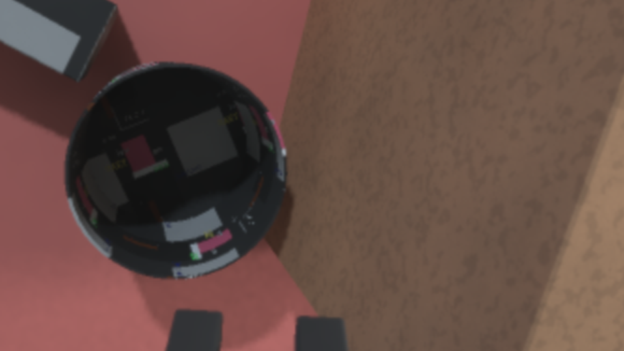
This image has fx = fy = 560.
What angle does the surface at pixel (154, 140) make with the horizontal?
Around 0°.
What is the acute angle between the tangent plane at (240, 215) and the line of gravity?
Around 1°.
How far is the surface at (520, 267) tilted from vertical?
Around 0°.
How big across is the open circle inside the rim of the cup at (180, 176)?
Around 96 millimetres.
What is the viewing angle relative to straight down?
Around 22°.
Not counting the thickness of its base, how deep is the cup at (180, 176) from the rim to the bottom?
Around 81 millimetres.
